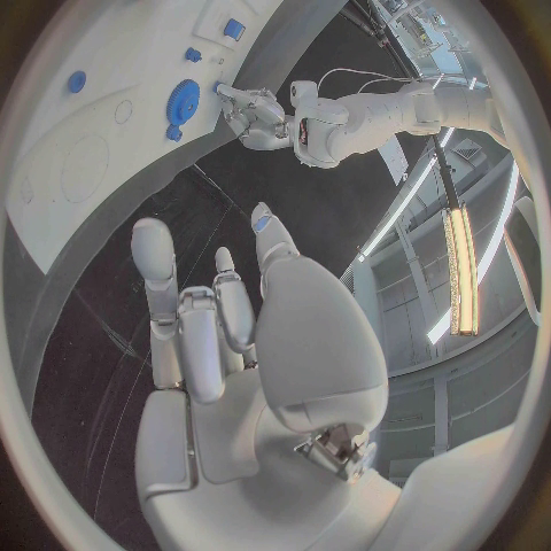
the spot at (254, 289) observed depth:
0.91m
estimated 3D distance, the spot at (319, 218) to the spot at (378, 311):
2.23m
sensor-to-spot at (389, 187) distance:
0.91m
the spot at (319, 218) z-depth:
1.03m
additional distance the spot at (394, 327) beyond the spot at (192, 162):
1.86m
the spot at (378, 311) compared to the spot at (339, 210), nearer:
The spot at (339, 210)
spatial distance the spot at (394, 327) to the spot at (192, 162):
3.22m
